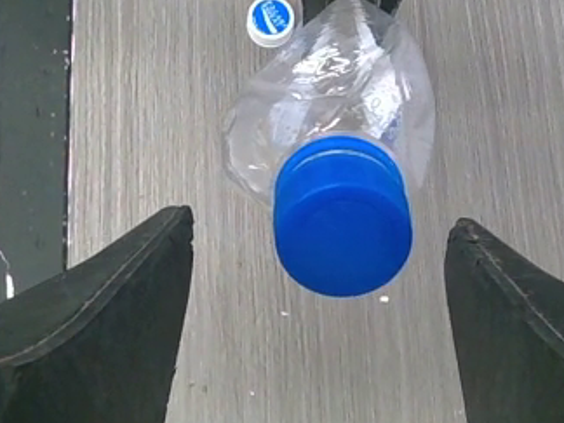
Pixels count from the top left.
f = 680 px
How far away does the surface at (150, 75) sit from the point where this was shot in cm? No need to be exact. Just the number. 43
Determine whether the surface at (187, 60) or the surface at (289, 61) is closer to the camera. surface at (289, 61)
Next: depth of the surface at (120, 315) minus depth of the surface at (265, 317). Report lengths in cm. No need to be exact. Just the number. -32
